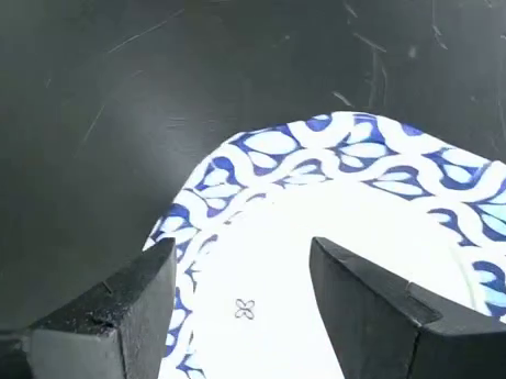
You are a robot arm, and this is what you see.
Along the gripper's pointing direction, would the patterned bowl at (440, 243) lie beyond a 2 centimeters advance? Yep
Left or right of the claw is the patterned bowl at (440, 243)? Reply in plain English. I'm going with right.
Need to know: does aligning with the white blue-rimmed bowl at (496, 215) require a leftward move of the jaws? Nope
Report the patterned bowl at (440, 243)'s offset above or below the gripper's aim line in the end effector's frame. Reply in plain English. Go 2.2 centimeters down.
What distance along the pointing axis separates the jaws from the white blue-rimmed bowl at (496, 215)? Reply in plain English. About 4.0 centimeters.
